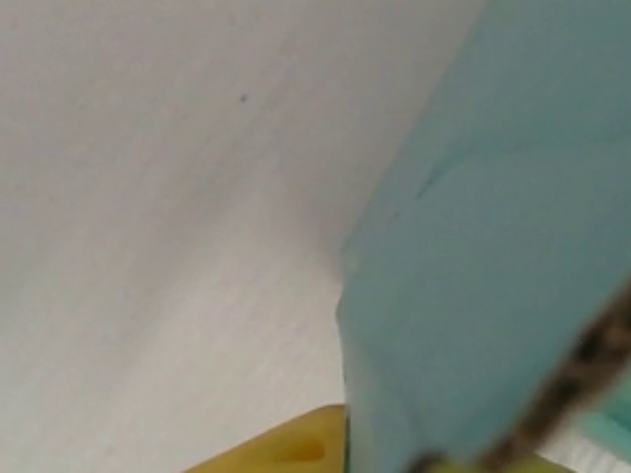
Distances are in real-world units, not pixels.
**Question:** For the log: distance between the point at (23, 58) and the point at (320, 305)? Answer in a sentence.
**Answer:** The distance is about 9 centimeters.

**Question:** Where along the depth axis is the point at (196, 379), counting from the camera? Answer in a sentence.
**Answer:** It's 20 centimeters away.

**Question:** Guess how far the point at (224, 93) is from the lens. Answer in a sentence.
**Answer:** It's about 20 centimeters away.

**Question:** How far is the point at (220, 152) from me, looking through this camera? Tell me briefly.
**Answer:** 20 centimeters.

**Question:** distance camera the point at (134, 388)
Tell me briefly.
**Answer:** 20 centimeters, roughly.

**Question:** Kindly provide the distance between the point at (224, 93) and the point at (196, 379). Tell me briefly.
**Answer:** ~7 centimeters

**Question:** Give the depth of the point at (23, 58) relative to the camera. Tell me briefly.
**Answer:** 20 centimeters, roughly.

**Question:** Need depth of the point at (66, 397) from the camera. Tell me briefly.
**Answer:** Looks like 20 centimeters.

